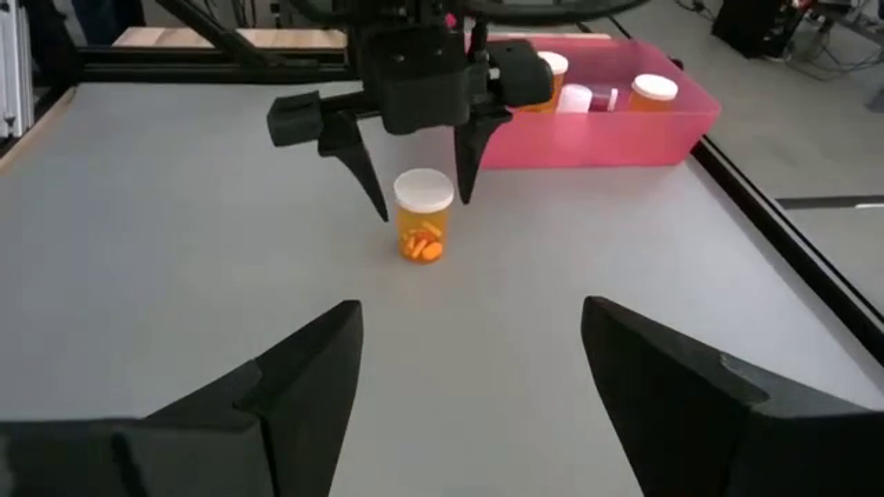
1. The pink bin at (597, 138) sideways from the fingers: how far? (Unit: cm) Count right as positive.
14.8
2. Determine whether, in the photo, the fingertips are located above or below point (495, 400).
above
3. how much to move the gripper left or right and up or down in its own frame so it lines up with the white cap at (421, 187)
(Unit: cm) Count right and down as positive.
[-2.9, 2.5]
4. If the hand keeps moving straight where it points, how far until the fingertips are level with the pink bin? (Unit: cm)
38.2
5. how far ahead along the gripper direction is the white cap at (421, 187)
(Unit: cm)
26.2
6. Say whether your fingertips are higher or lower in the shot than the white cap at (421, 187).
lower
